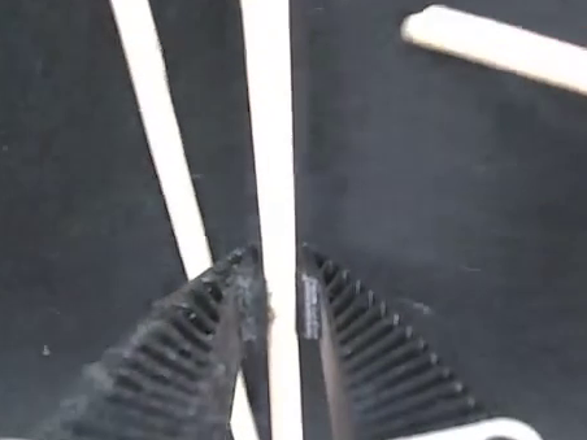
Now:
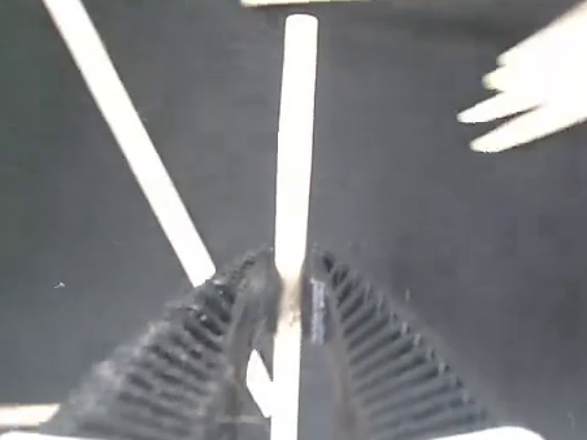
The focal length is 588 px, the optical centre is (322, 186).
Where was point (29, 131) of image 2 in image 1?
[61, 155]
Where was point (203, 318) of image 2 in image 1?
on the gripper
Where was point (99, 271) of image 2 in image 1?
[112, 341]
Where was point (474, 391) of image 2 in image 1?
on the gripper
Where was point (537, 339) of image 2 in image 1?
out of view
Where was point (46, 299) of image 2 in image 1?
[39, 355]
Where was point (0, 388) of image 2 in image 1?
out of view
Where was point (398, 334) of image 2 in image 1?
on the gripper
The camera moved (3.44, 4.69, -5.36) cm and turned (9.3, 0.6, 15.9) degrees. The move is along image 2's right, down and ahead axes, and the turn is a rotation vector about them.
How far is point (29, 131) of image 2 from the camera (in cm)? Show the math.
Match in image 1: (61, 155)
Lens distortion: small
With the camera's turn undone = (61, 155) rotated by (-9.3, -0.6, -15.9) degrees = (65, 325)
Disparity in y = 325 - 131 = 194 px
Pixels from centre = 325 - 186 = 139 px
Depth = (focal length × move down - pixels from centre × move ahead) / disparity = (588 × 4.69 - 139 × (-5.36)) / 194 = (2757.72 - (-745.04)) / 194 = 3502.76 / 194 = 18.1 cm
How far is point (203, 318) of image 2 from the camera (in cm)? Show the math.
Match in image 1: it moves with the camera, so can't triangulate
Depth ≈ 10.7 cm
